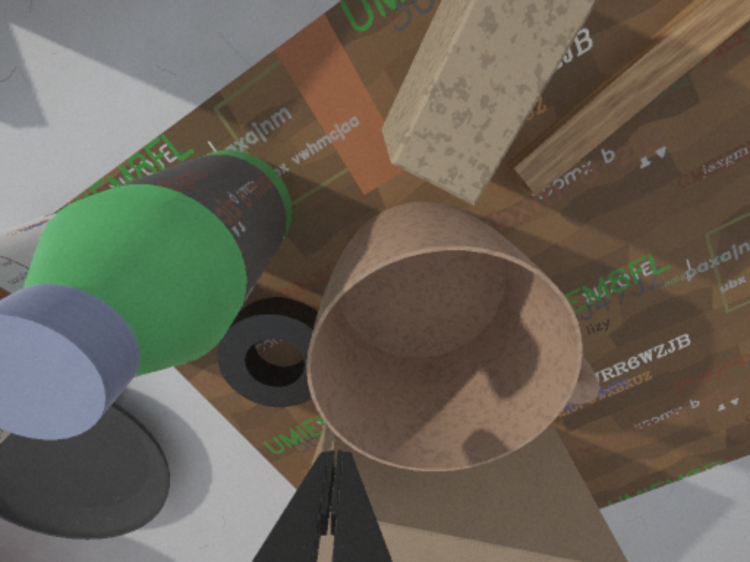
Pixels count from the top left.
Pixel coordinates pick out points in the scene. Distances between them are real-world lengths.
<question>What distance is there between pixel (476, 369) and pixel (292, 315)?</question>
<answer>9.9 cm</answer>
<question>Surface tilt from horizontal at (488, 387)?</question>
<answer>87°</answer>
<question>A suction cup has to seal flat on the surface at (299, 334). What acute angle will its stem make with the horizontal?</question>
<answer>90°</answer>
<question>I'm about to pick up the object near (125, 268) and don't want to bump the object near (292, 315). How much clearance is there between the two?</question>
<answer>2.4 cm</answer>
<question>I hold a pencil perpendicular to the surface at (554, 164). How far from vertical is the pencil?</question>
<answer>0°</answer>
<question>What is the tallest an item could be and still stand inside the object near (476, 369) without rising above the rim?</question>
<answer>7.2 cm</answer>
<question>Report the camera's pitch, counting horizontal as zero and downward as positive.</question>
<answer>65°</answer>
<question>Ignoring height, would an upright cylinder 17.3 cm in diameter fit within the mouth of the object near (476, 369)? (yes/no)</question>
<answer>no</answer>
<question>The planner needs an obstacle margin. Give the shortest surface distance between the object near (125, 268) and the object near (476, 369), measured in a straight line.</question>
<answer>2.5 cm</answer>
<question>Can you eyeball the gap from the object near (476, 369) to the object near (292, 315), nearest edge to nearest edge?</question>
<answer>1.1 cm</answer>
